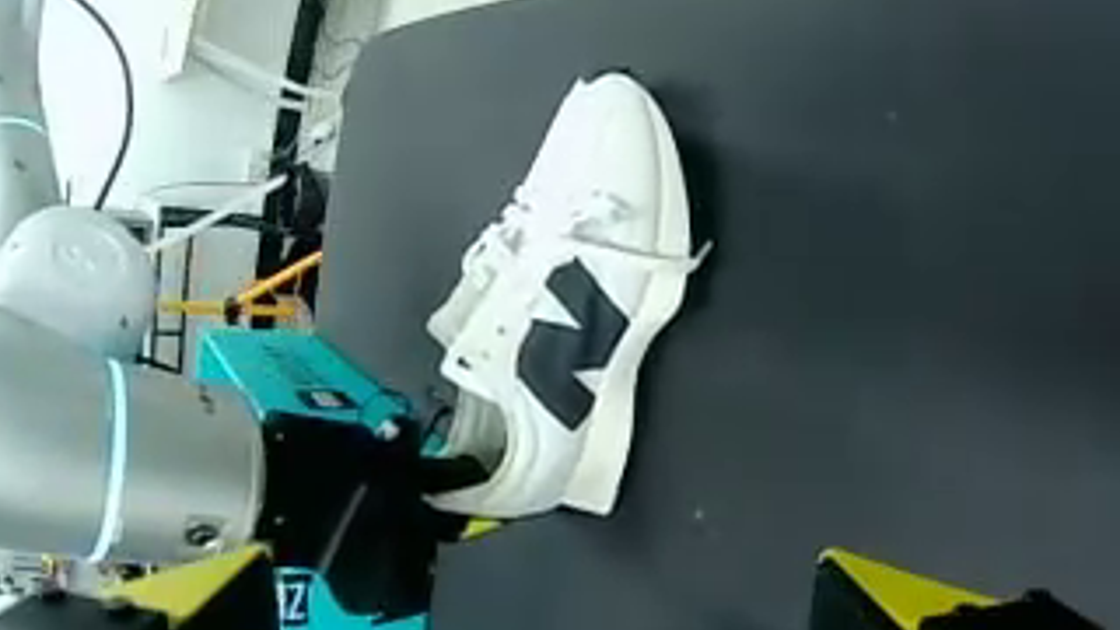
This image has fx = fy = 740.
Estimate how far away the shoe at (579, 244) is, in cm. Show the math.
Real size ≈ 27.6 cm
Opposite edges: (486, 516), (634, 86)
Size in the image = √((634 - 486)² + (516 - 86)²) = 455 px
Depth = focal length × real size / size in the image = 740 × 27.6 / 455 = 44.9 cm
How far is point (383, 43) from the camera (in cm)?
85.1
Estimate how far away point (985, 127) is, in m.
0.305
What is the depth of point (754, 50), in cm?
42.0
